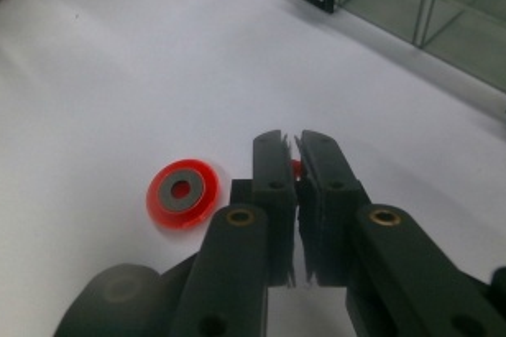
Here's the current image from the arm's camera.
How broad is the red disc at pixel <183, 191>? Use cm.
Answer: ~2.7 centimetres
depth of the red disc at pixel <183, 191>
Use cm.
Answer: ~13.8 centimetres
